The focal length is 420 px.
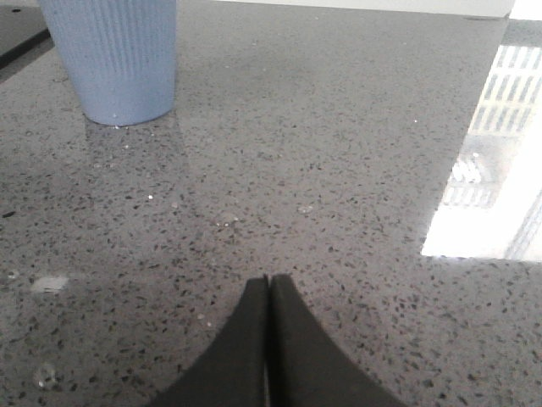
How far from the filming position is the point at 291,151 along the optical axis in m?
0.25

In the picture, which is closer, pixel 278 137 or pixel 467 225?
pixel 467 225

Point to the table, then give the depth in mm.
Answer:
[339, 169], 243 mm

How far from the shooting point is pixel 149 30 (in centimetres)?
22.6

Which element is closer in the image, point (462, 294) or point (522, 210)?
point (462, 294)

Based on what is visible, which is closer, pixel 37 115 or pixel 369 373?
pixel 369 373

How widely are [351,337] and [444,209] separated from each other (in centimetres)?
10.0

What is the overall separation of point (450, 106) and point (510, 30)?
260 mm

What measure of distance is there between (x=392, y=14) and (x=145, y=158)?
401mm

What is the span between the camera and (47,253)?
0.576 feet

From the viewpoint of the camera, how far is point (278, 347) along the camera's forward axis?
0.272 ft

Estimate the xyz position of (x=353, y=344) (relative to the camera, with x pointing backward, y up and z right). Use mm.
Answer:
(-156, -56, 32)

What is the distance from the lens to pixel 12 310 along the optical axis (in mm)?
154

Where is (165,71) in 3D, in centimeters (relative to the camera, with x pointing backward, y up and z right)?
(-25.2, 7.3, -6.2)

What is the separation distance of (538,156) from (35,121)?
31.9 cm

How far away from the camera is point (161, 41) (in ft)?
0.78

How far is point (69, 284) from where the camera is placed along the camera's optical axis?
165 mm

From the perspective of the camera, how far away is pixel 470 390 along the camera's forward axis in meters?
0.14
